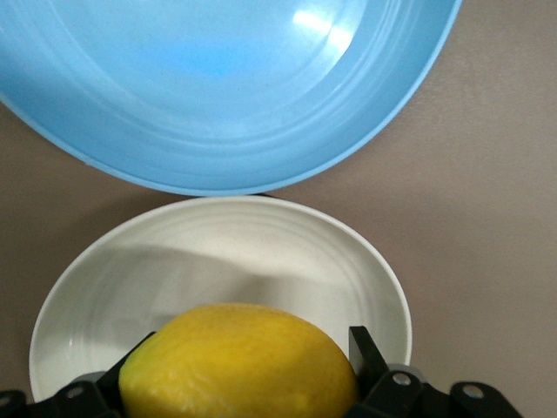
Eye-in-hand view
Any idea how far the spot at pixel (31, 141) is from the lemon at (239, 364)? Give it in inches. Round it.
About 6 inches.

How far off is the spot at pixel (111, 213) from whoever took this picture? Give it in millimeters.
About 181 millimeters.

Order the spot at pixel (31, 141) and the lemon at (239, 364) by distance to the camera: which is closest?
The lemon at (239, 364).

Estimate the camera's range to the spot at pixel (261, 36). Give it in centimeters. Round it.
About 16 centimeters.

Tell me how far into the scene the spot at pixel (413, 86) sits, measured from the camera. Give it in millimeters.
About 155 millimeters.

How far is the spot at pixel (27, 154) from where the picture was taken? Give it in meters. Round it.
About 0.17 meters.

